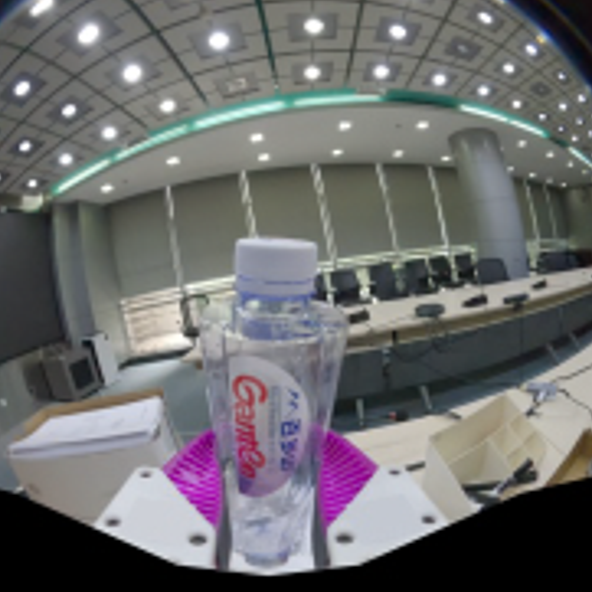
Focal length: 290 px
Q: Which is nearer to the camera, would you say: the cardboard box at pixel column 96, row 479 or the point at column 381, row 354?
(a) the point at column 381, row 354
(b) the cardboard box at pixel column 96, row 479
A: b
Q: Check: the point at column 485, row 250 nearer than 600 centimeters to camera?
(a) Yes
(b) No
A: a
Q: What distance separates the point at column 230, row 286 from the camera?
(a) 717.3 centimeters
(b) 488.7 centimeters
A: b
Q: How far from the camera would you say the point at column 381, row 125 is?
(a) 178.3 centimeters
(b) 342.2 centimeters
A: b
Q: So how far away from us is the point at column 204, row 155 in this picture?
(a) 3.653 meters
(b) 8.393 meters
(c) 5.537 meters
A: a
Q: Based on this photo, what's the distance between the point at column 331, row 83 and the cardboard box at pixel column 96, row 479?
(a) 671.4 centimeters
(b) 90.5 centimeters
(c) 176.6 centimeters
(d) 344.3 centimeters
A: d
